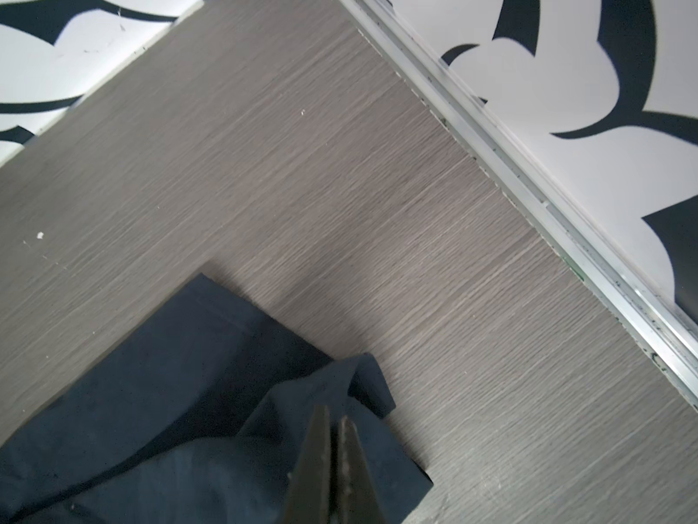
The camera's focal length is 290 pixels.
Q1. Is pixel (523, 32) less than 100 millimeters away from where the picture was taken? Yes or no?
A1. no

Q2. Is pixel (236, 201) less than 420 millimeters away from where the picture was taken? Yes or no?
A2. yes

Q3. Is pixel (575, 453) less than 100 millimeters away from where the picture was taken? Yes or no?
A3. no

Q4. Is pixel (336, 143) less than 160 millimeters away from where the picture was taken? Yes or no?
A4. no

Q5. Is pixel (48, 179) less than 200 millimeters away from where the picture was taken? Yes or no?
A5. no

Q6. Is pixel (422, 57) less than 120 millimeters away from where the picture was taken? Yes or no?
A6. no

